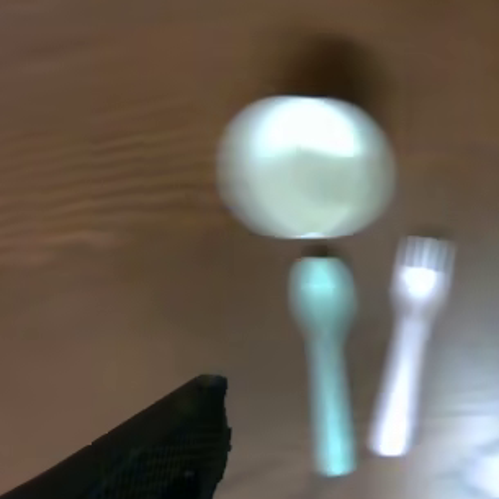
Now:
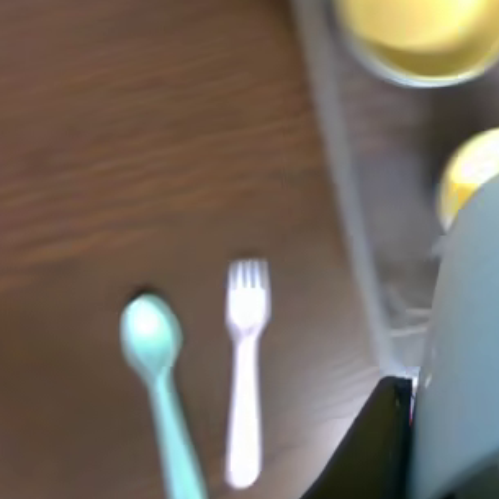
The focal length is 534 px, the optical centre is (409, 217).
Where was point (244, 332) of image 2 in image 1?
[414, 310]
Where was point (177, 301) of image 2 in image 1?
[353, 267]
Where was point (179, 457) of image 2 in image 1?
[332, 416]
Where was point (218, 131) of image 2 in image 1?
[420, 100]
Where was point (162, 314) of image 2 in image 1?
[339, 279]
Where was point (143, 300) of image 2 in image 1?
[320, 263]
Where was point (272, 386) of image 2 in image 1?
[431, 370]
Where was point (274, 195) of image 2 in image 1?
[466, 176]
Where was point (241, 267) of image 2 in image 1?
[423, 246]
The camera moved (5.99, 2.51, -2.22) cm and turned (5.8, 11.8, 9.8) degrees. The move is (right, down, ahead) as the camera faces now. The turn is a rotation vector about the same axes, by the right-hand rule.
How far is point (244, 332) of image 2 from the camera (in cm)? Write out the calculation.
Match in image 1: (414, 310)
Lens distortion: small
With the camera's turn undone = (414, 310) rotated by (-5.8, -11.8, -9.8) degrees = (323, 376)
Disparity in x = 323 - 244 = 79 px
Pixels from centre = 323 - 409 = -86 px
Depth = (focal length · move right - pixels from centre · move ahead) / disparity = (534 · 5.99 - (-86) · (-2.22)) / 79 = (3198.66 - 190.92) / 79 = 3007.74 / 79 = 38.1 cm
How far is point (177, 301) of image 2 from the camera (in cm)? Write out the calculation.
Match in image 1: (353, 267)
Lens distortion: small
With the camera's turn undone = (353, 267) rotated by (-5.8, -11.8, -9.8) degrees = (251, 345)
Disparity in x = 251 - 177 = 74 px
Pixels from centre = 251 - 409 = -158 px
Depth = (focal length · move right - pixels from centre · move ahead) / disparity = (534 · 5.99 - (-158) · (-2.22)) / 74 = (3198.66 - 350.76) / 74 = 2847.9 / 74 = 38.5 cm
